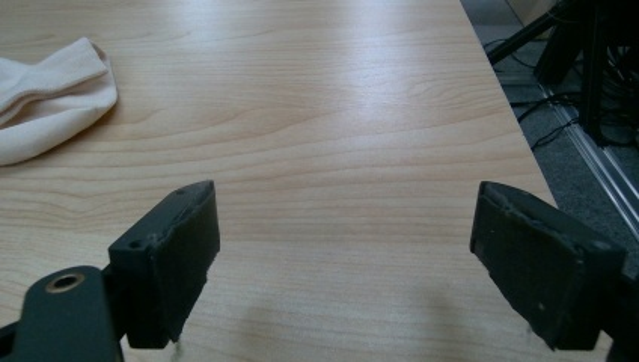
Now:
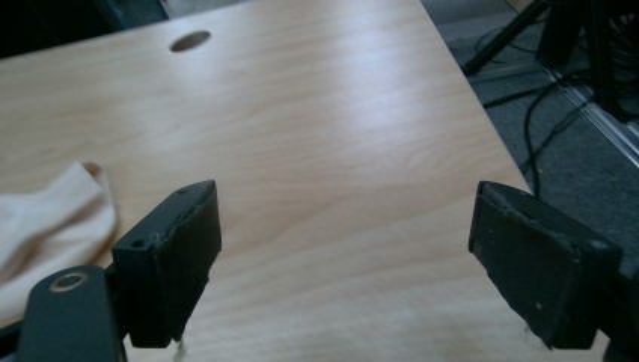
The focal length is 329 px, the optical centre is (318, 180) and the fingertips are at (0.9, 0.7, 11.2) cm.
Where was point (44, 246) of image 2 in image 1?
[41, 107]
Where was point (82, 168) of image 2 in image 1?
[88, 42]
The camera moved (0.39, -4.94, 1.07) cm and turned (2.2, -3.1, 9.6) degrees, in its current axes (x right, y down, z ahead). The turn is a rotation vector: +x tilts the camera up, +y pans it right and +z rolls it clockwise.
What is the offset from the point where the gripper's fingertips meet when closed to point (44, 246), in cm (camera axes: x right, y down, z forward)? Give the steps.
In image 1: (41, 107)
Lens distortion: small
With the camera's turn undone = (41, 107) rotated by (-2.2, 3.1, -9.6) degrees = (65, 166)
Shift in y = 166 - 246 = -80 px
Pixels from centre = 166 - 180 = -14 px
Depth = (focal length · move down - pixels from centre · move ahead) / shift = (329 · (-4.94) - (-14) · 1.07) / (-80) = (-1625.26 - (-14.98)) / (-80) = -1610.28 / (-80) = 20.1 cm
Right of the camera ≈ -16.9 cm
Down from the camera ≈ 4.1 cm
Offset = (right, down, depth) - fingertips = (-16.9, 4.1, 20.1) - (0.9, 0.7, 11.2) = (-17.8, 3.4, 8.9) cm
If I closed now, would that point be between the fingertips? no
